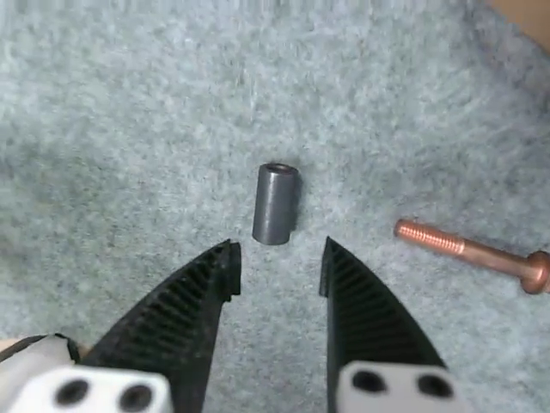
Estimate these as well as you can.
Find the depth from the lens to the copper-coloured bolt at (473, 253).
7 inches
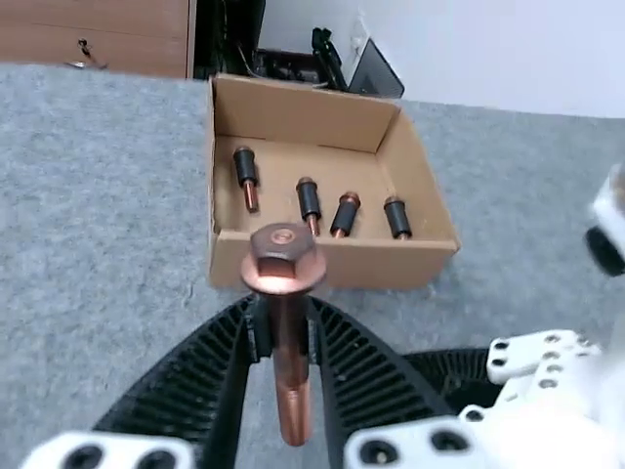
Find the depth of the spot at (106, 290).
13 inches
